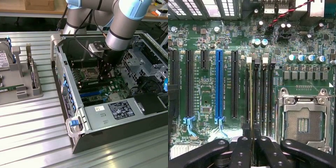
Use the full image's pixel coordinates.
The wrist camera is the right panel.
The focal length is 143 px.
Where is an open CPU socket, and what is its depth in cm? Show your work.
Pixel: (303, 121)
Edge pixels: (280, 119), (330, 120)
Size in pixels = √((330 − 280)² + (120 − 119)²) = 50 px
True size ≈ 7.0 cm
Distance from the camera = focal length × true size / size in pixels = 143 × 7.0 / 50 = 20.0 cm
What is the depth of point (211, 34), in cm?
19.4
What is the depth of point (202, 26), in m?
0.19
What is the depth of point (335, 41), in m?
0.20
